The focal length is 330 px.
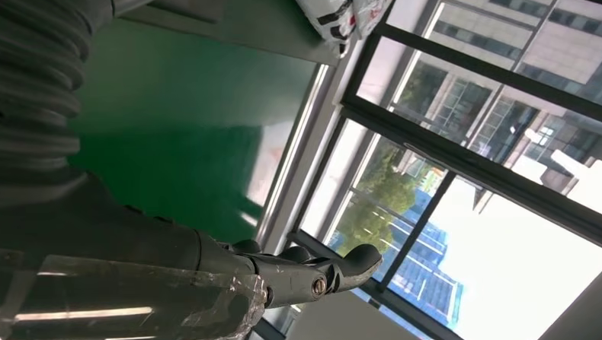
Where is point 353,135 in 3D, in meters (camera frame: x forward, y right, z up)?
(2.535, 0.407, 0.270)

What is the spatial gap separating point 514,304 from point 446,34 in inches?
74.93

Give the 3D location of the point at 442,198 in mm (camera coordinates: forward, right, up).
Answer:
(2336, 1007, -201)

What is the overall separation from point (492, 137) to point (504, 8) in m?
0.79

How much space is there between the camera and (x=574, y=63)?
188.6cm

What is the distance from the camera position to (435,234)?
239.8 cm

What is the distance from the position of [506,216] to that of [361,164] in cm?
103.9

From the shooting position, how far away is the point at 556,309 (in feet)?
7.03

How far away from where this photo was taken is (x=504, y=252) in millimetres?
2216

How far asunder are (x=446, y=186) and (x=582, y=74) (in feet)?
3.26

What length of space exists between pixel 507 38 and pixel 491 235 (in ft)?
4.21

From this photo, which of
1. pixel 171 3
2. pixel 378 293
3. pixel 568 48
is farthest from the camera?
pixel 378 293

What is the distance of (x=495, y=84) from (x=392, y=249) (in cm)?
136.7

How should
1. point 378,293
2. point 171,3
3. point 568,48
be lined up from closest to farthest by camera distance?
point 171,3 < point 568,48 < point 378,293

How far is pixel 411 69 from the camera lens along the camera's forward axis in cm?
228.3

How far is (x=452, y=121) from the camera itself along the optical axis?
2.22 m

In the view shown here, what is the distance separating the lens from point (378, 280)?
2641mm

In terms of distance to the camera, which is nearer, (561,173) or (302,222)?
(561,173)

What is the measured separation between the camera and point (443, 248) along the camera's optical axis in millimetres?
2388

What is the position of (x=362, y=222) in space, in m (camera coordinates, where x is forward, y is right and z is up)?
(2.629, 0.490, -0.421)

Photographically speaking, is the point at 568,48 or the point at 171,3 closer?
the point at 171,3

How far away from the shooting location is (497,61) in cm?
205.5
